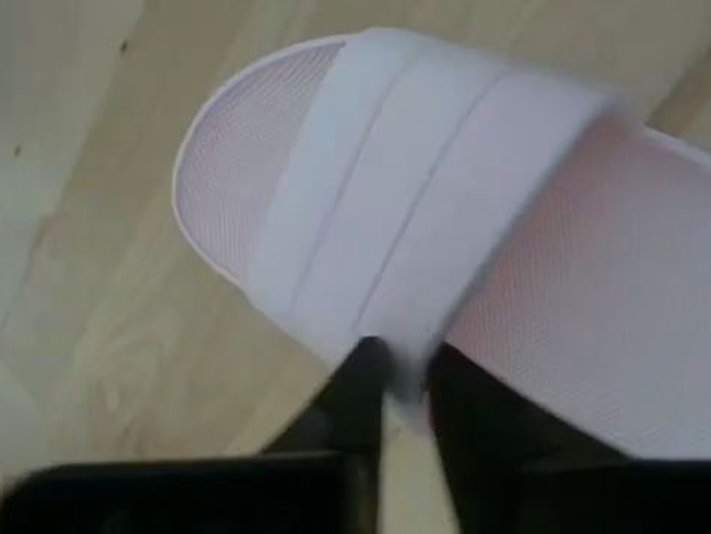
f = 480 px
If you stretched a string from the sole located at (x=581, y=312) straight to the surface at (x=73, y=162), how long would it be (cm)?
It's about 22.9 cm.
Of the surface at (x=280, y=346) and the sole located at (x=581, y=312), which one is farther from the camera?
The surface at (x=280, y=346) is further away.
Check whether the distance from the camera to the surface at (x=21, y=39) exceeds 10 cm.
Yes.
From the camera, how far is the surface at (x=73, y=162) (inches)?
Maybe 9.0 in.
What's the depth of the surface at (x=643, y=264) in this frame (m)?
0.123 m from the camera.
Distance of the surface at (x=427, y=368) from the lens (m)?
About 0.097 m from the camera.
